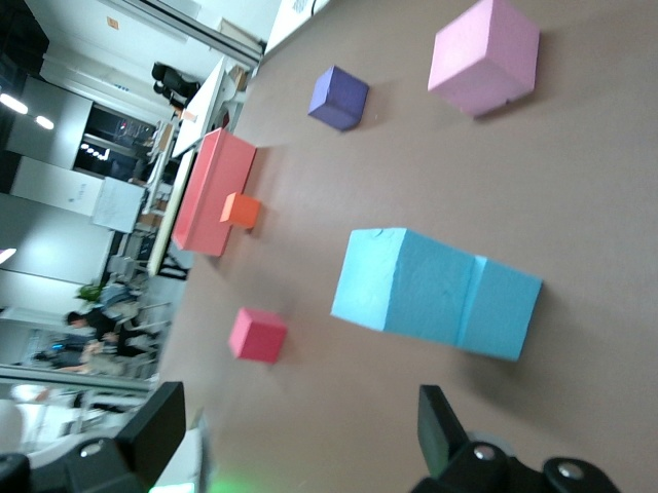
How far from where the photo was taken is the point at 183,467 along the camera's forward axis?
0.736 metres

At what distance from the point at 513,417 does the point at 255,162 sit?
91.6 cm

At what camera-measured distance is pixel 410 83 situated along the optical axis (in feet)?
1.670

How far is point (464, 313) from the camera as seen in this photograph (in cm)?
25.9

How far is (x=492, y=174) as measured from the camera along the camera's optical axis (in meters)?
0.349

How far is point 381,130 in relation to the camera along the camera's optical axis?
53.7cm

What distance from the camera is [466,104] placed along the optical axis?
37.3 cm

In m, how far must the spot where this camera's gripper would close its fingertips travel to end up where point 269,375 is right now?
0.485

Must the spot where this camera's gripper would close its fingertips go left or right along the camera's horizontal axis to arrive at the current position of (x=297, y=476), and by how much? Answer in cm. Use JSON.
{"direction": "left", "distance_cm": 3.0}

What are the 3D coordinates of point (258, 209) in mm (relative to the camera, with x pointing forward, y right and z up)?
(914, -167, 90)

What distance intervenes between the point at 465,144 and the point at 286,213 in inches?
16.84

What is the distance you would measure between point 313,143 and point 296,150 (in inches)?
3.02

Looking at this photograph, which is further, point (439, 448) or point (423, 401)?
point (423, 401)

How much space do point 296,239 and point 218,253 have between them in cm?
47.1

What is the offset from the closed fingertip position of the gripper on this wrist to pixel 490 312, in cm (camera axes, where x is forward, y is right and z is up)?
(10.3, 11.8, 1.6)

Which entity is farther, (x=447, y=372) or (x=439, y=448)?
(x=447, y=372)

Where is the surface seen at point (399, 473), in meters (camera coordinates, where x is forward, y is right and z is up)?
(0.342, 0.059, -0.196)

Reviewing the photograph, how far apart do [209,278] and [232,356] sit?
0.405 meters

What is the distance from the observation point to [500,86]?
340 mm

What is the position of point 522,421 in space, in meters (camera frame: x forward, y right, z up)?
(0.265, 0.128, -0.117)

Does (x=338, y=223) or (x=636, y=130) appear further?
(x=338, y=223)

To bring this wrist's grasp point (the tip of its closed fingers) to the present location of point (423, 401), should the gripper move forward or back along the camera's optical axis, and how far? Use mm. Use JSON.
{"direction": "back", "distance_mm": 23}

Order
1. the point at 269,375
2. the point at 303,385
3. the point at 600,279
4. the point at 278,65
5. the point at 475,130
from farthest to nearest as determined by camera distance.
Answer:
the point at 278,65, the point at 269,375, the point at 303,385, the point at 475,130, the point at 600,279

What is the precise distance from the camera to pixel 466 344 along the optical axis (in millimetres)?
261

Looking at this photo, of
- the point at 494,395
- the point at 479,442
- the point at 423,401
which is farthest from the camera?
the point at 494,395

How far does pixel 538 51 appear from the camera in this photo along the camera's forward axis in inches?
13.52

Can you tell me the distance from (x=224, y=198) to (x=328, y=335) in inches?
26.06
